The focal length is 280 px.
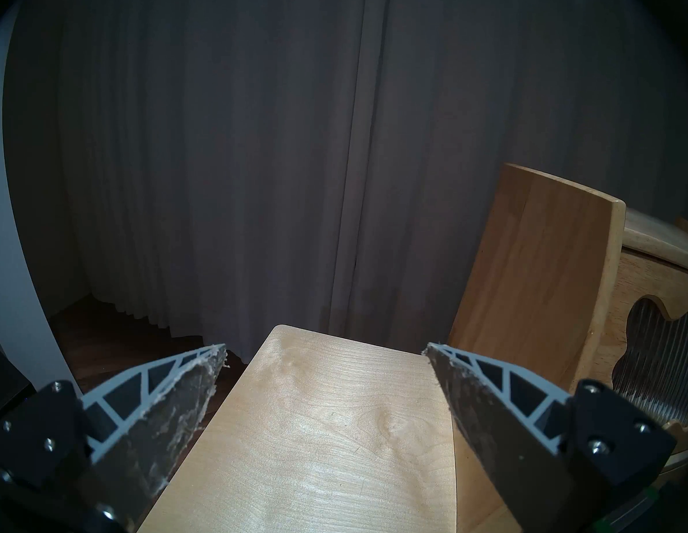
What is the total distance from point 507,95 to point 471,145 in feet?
0.65

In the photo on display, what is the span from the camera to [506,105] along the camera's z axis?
0.84 m

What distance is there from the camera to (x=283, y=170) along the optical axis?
102.8 cm

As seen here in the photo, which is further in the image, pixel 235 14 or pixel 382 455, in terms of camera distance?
pixel 235 14

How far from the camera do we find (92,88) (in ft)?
3.35

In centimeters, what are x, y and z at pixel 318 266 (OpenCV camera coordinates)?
(-10.2, -0.2, 115.0)

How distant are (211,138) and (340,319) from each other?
2.968ft

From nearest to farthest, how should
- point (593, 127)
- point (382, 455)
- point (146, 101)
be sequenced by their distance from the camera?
1. point (382, 455)
2. point (593, 127)
3. point (146, 101)

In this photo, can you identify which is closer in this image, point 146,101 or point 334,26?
point 334,26

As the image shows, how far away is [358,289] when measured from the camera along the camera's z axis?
1171 mm

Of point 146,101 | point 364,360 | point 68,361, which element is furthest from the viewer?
point 68,361

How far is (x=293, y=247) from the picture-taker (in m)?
1.15

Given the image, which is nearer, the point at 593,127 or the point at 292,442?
the point at 292,442

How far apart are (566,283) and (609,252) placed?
0.06 metres

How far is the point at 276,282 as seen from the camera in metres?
1.23

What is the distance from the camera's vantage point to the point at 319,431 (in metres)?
0.40

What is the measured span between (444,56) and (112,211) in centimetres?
162.5

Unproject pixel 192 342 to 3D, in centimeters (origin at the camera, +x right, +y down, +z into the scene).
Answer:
(-82.1, 41.3, 143.7)

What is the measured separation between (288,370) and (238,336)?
102.0 cm

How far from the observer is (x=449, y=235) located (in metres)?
1.03

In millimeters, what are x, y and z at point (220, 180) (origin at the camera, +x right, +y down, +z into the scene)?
(-492, -349, 1084)

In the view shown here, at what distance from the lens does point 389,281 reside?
3.731ft

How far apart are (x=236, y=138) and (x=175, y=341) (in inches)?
43.82
